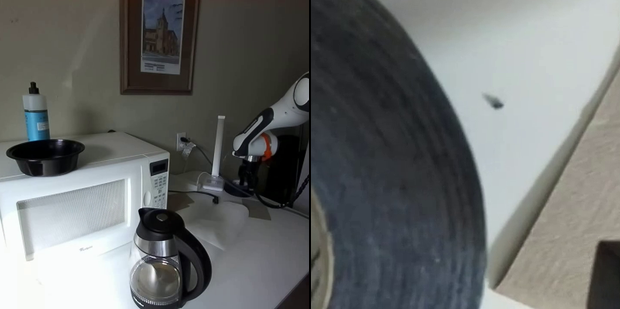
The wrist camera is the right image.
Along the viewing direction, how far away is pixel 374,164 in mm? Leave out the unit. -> 145
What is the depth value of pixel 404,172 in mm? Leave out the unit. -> 147
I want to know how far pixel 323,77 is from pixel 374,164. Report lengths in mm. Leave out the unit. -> 23
